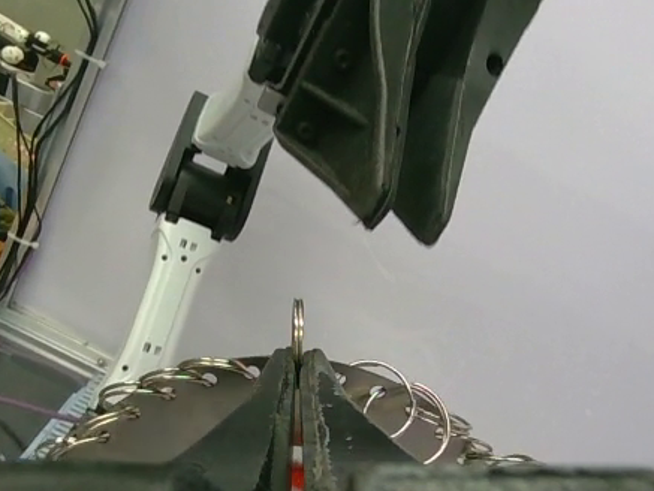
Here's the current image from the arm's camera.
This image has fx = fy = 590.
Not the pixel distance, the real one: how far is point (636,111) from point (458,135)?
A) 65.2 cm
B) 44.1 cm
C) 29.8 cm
A
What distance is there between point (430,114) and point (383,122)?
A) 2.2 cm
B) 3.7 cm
B
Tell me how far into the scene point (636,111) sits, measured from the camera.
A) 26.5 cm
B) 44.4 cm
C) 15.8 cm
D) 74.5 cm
D
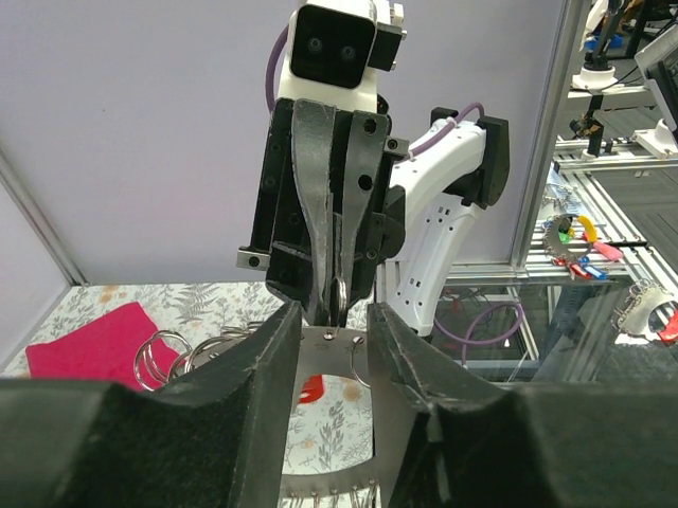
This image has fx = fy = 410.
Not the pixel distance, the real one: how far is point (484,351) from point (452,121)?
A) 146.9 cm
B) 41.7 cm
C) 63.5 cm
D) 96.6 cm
B
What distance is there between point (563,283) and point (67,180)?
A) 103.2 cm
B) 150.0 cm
A
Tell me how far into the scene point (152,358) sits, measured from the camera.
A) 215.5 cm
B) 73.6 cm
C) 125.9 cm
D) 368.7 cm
B
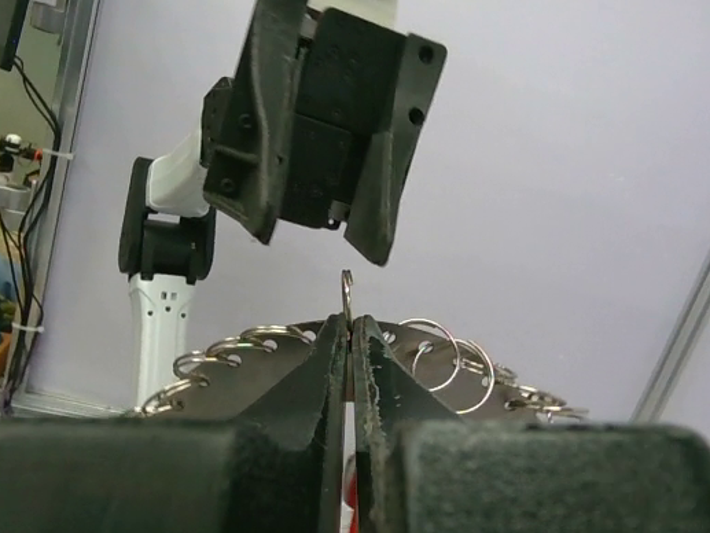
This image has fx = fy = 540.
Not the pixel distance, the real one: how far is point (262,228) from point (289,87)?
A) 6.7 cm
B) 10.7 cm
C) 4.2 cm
A
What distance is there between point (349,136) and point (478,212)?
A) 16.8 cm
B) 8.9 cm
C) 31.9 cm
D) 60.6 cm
D
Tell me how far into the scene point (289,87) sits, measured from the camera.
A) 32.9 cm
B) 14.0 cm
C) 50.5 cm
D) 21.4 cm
D
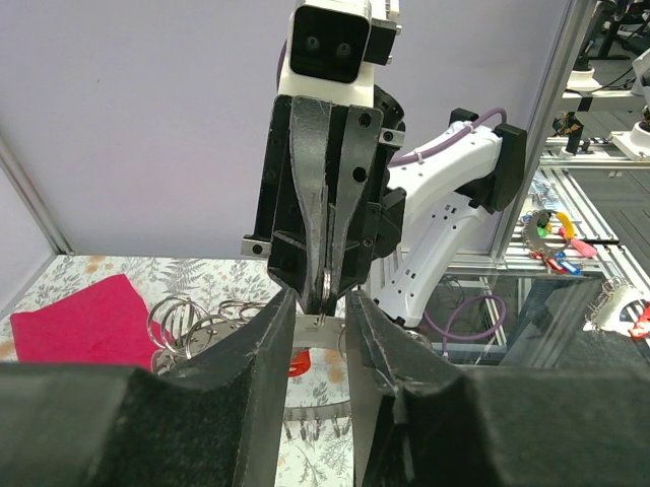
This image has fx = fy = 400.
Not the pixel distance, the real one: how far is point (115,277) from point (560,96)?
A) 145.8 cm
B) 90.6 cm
B
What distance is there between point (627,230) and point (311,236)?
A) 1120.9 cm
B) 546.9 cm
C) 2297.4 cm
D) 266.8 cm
D
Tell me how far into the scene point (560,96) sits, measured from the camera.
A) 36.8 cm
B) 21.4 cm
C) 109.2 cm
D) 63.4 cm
D
